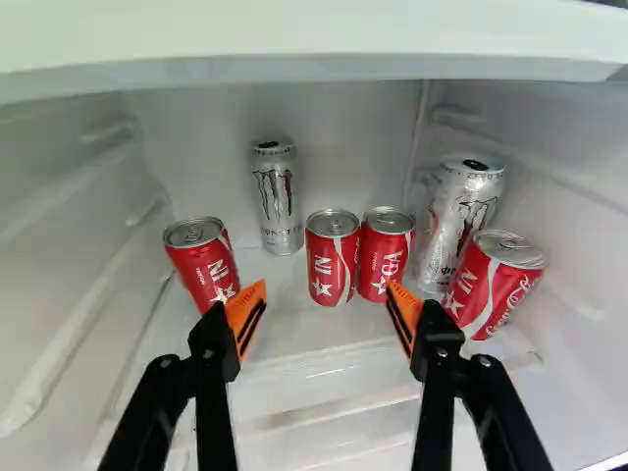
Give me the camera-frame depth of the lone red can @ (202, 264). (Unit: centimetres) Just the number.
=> 22.0
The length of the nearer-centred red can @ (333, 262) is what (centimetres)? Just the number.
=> 11.1
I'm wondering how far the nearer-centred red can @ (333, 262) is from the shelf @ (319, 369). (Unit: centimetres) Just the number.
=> 10.3
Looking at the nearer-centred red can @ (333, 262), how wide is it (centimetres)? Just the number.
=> 5.5
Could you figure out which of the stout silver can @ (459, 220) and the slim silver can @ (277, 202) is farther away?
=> slim silver can
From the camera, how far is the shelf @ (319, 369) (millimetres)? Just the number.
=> 224
